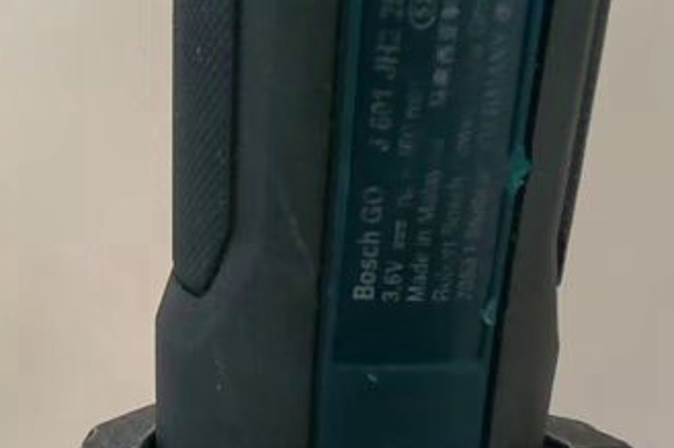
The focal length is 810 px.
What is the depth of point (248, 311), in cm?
6.2
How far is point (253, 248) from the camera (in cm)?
6.1
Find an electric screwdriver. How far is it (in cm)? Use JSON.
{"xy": [392, 13], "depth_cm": 5.5}
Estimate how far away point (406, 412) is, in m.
0.06
